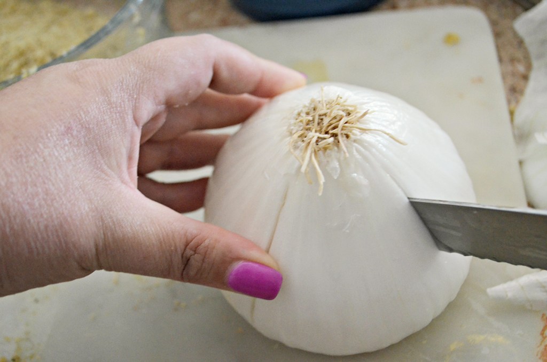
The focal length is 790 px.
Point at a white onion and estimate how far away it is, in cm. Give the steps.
Location: (343, 225)
Endpoints: (301, 89), (380, 347)
Span in the image = sqrt((380 - 301)^2 + (347 - 89)^2) = 270 px
Physical span ≈ 9.6 cm
Distance from the camera = focal length * physical span / span in the image = 790 * 9.6 / 270 = 28.1 cm
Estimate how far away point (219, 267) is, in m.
0.27
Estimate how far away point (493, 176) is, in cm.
35.4
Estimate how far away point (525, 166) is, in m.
0.35
